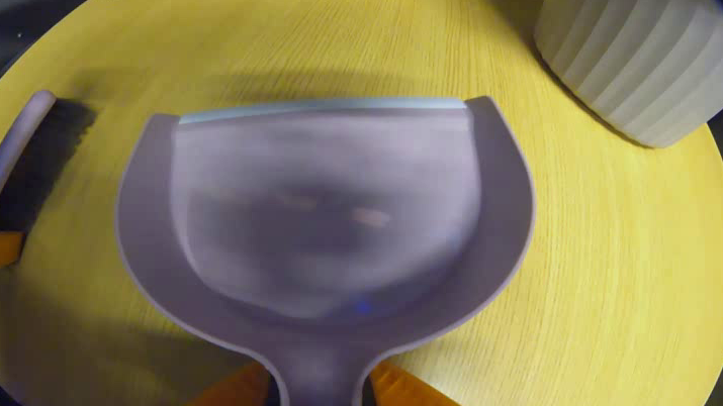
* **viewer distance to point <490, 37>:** 0.24 m
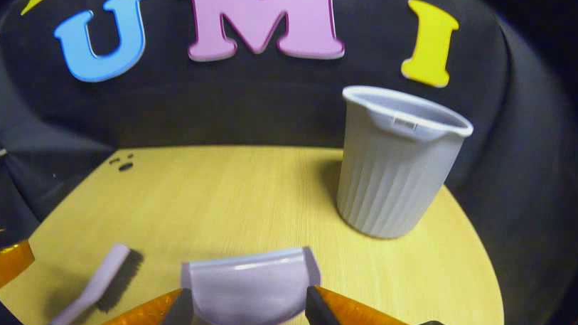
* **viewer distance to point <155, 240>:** 0.33 m
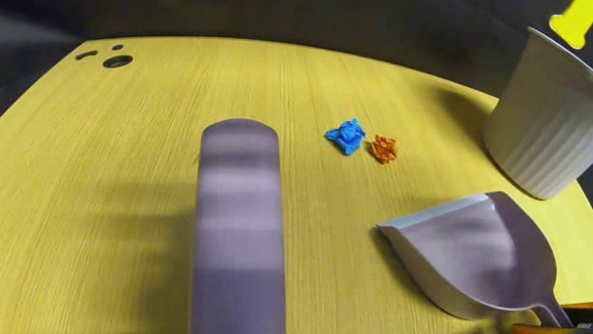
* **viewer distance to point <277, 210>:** 0.13 m
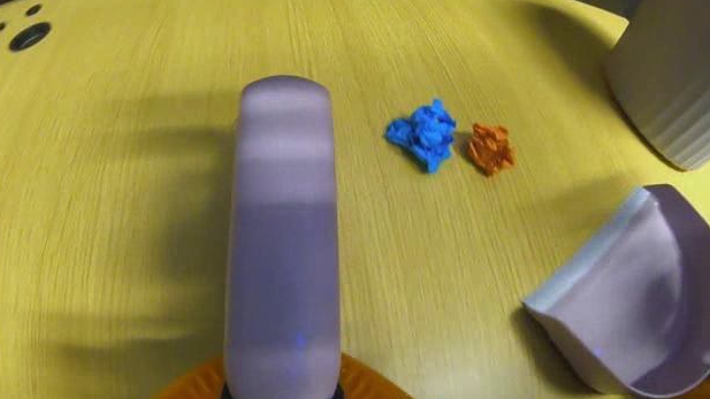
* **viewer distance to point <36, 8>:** 0.25 m
